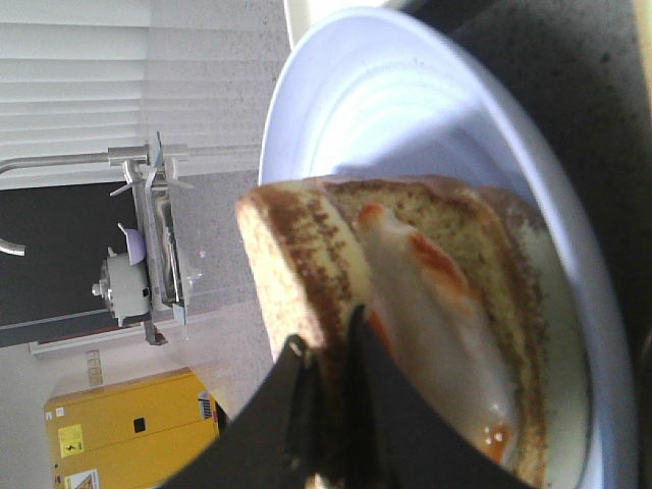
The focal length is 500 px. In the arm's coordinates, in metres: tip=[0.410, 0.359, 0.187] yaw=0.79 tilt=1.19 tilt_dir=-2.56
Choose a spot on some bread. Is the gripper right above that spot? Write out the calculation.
Bread: pixel (302, 247)
Going straight down, the gripper lands at: (549, 328)
Offset right in the image ~ 0.000 m
Offset up in the image ~ 0.030 m
Image right, in the arm's axes = (cos(yaw), sin(yaw)) = (cos(0.79), sin(0.79)) = (0.704, 0.710)
Image up, in the arm's axes = (-sin(yaw), cos(yaw)) = (-0.710, 0.704)
Move = offset right * image right + offset up * image up = 0.000 * (0.704, 0.710) + 0.030 * (-0.710, 0.704) = (-0.021, 0.021) m
New position = tip + move = (0.410, 0.359) + (-0.021, 0.021) = (0.389, 0.380) m
Length of the move = sqrt((-0.021)**2 + 0.021**2) = 0.030 m
Lined up (within 0.02 m)? 0.030 >= 0.02, so no
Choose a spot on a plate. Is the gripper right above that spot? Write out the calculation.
Plate: pixel (379, 97)
Going straight down, the gripper lands at: (549, 328)
Offset right in the image ~ -0.069 m
Offset up in the image ~ 0.068 m
Image right, in the arm's axes = (cos(yaw), sin(yaw)) = (cos(0.79), sin(0.79)) = (0.704, 0.710)
Image up, in the arm's axes = (-sin(yaw), cos(yaw)) = (-0.710, 0.704)
Move = offset right * image right + offset up * image up = -0.069 * (0.704, 0.710) + 0.068 * (-0.710, 0.704) = (-0.097, -0.001) m
New position = tip + move = (0.410, 0.359) + (-0.097, -0.001) = (0.313, 0.358) m
Length of the move = sqrt((-0.097)**2 + (-0.001)**2) = 0.097 m
Lined up (within 0.02 m)? 0.097 >= 0.02, so no
